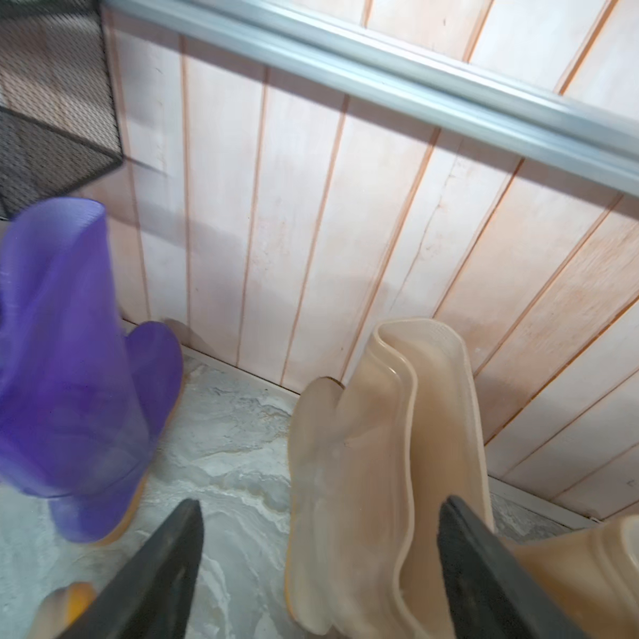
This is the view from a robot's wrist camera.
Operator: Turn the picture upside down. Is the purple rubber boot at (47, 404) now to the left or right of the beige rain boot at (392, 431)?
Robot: right
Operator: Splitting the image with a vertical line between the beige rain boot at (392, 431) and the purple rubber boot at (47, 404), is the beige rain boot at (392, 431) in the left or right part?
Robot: right
